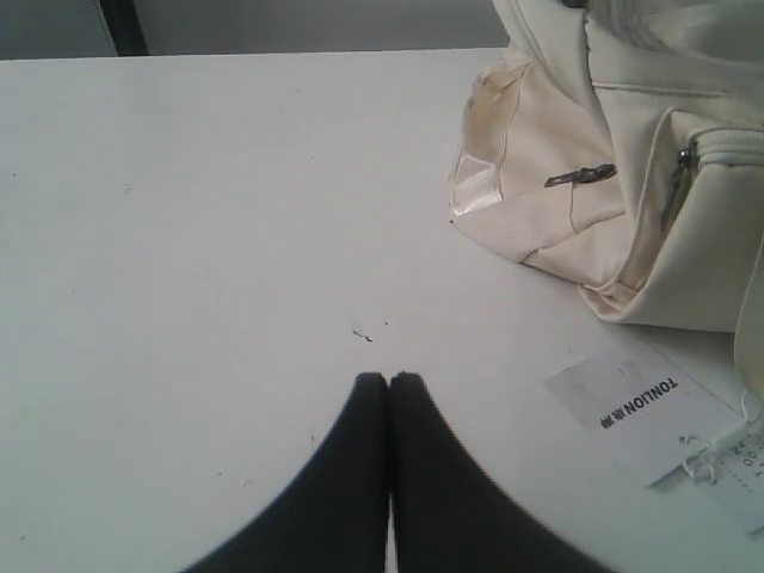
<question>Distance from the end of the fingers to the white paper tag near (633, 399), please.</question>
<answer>About 21.2 cm.</answer>
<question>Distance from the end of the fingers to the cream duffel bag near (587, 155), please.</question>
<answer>About 26.8 cm.</answer>
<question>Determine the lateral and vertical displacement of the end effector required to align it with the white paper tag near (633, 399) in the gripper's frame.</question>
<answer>12.2 cm right; 9.3 cm down.</answer>
